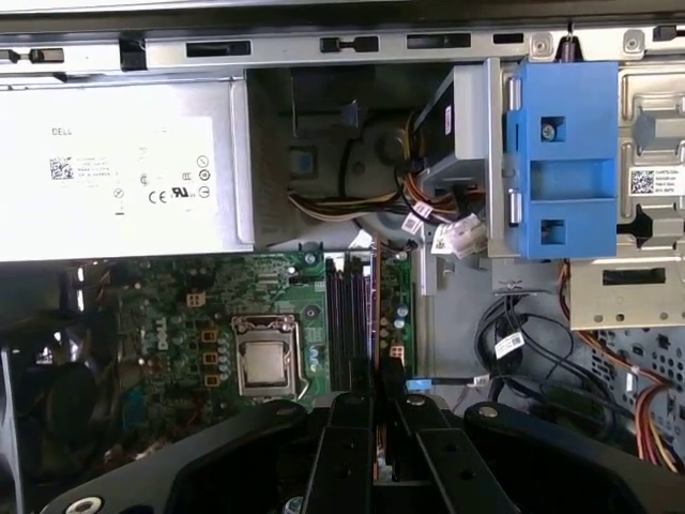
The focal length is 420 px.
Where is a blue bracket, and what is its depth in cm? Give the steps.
Position in the image: (562, 133)
Endpoints: (561, 63), (561, 257)
Apparent size = 257 - 63 = 194 px
True size: about 8.1 cm
Distance from the camera = focal length * true size / apparent size = 420 * 8.1 / 194 = 17.5 cm
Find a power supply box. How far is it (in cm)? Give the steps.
Position in the image: (161, 168)
Endpoints: (139, 83), (146, 254)
Apparent size = sqrt((146 - 139)^2 + (254 - 83)^2) = 171 px
True size: about 7.6 cm
Distance from the camera = focal length * true size / apparent size = 420 * 7.6 / 171 = 18.7 cm
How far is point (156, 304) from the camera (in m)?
0.340
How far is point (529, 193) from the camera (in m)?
0.179
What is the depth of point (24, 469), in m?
0.205
